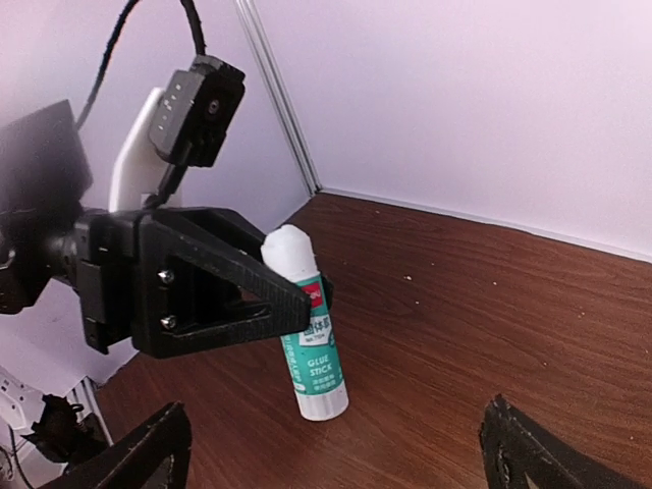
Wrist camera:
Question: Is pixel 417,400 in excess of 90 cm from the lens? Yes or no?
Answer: No.

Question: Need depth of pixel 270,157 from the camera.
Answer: 81.0 cm.

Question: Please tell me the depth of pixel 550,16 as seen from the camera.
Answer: 32.9 cm.

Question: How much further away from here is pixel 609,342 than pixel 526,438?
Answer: 26.6 cm.

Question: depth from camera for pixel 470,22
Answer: 41.3 cm.

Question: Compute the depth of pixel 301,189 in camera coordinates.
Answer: 90.2 cm.

